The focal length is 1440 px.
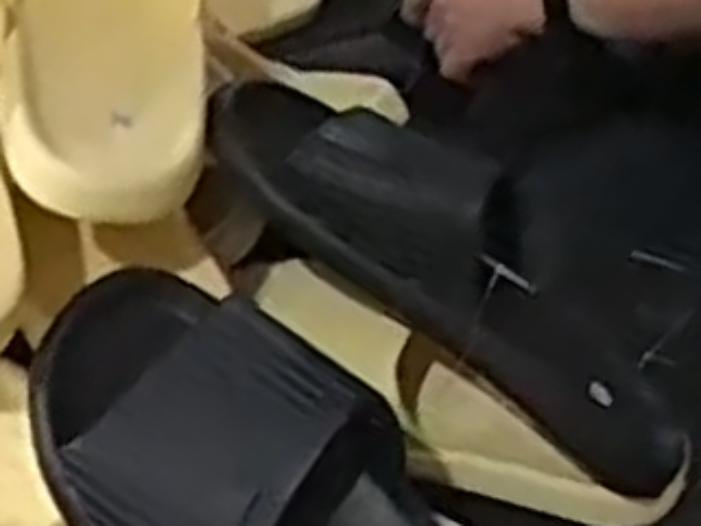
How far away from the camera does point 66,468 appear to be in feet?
1.805

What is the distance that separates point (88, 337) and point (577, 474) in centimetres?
24.1

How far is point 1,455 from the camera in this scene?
2.030 feet

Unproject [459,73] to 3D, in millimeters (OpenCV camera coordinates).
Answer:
(79, -137, 1040)

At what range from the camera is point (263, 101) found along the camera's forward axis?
643 millimetres

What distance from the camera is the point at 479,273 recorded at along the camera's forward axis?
0.625 meters

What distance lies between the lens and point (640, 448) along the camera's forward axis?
2.210ft

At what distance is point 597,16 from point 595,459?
332mm

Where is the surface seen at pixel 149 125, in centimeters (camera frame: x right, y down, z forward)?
(-8.5, -5.8, 62.2)

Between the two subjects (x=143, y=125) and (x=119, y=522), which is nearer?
(x=119, y=522)

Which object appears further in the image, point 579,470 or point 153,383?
point 579,470

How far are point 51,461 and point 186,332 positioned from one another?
77 mm

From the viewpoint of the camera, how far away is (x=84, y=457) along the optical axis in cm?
54.7

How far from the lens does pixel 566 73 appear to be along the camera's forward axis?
3.223 ft

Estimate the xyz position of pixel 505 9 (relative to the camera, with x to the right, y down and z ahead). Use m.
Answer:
(0.102, -0.166, 0.943)

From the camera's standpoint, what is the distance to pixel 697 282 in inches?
34.98

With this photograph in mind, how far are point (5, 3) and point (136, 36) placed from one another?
0.189 feet

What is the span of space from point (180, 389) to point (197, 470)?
40mm

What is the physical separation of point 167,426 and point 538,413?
185 mm

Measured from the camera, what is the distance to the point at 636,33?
906mm
